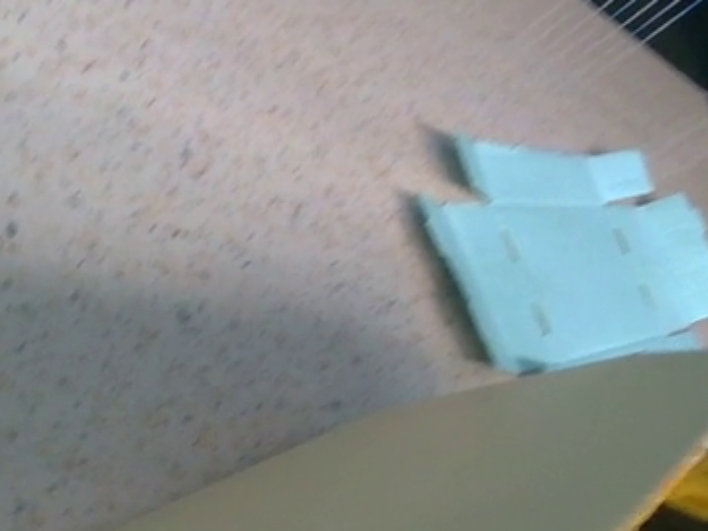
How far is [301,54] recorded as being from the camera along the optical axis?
397 mm

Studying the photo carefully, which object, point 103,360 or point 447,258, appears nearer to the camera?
point 103,360

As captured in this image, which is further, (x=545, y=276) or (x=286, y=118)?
(x=545, y=276)

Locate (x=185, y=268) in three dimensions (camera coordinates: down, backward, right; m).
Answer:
(0.001, -0.288, -0.063)

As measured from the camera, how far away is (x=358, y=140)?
15.58 inches

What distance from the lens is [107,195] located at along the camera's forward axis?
0.917ft

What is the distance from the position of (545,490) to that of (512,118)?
414 mm

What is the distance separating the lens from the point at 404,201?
39.8 centimetres

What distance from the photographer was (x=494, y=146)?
48.0 cm

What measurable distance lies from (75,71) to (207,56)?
70 mm

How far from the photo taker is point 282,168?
1.145 feet

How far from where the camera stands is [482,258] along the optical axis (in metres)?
0.421

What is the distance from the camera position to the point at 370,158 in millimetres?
395

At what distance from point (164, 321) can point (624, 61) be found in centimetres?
59.1

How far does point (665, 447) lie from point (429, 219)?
272 millimetres

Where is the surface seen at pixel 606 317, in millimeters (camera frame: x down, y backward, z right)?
(33, -484, 160)

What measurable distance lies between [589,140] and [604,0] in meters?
0.214

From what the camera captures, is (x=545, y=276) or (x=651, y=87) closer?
(x=545, y=276)

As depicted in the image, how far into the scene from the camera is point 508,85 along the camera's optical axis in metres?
0.540

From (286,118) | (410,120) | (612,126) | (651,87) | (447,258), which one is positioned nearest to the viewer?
(286,118)

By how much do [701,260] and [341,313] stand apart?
353 mm

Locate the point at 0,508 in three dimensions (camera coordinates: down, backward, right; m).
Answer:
(0.068, -0.208, -0.099)

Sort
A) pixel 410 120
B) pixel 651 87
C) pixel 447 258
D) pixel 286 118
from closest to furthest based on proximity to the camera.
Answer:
pixel 286 118, pixel 447 258, pixel 410 120, pixel 651 87
